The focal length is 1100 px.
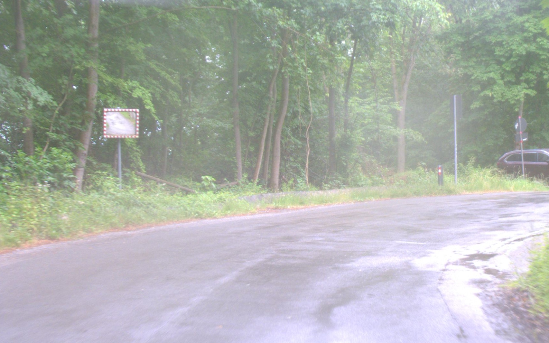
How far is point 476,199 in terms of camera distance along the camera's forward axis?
3243 cm

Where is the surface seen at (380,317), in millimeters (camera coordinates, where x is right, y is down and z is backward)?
(1023, 1389, -10591)

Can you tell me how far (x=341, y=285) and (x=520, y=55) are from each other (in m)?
51.2

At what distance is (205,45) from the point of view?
139ft

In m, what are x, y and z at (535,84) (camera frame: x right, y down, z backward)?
(14.20, -4.73, -60.13)

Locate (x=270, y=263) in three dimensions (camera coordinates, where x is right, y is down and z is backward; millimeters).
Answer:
(-62, 1283, -15499)

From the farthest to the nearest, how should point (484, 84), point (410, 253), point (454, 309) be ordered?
point (484, 84) > point (410, 253) > point (454, 309)

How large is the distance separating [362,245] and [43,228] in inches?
210

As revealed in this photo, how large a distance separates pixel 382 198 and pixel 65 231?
16651 millimetres

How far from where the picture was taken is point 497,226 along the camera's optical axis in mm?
24252

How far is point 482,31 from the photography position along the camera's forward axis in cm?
6354

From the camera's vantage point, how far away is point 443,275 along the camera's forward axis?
14507mm

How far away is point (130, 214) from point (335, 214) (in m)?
6.29

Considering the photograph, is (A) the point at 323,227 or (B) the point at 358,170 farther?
(B) the point at 358,170

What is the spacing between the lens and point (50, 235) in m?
18.1

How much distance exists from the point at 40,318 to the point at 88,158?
21954 mm

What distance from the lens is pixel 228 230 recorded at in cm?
2092

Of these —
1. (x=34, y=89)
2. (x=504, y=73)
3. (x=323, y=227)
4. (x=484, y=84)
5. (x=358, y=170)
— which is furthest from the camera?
(x=484, y=84)

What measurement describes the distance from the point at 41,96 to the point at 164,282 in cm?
2091

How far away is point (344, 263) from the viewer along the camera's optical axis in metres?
15.8

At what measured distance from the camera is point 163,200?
2466cm

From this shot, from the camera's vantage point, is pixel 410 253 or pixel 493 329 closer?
pixel 493 329

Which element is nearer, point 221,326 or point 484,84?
point 221,326
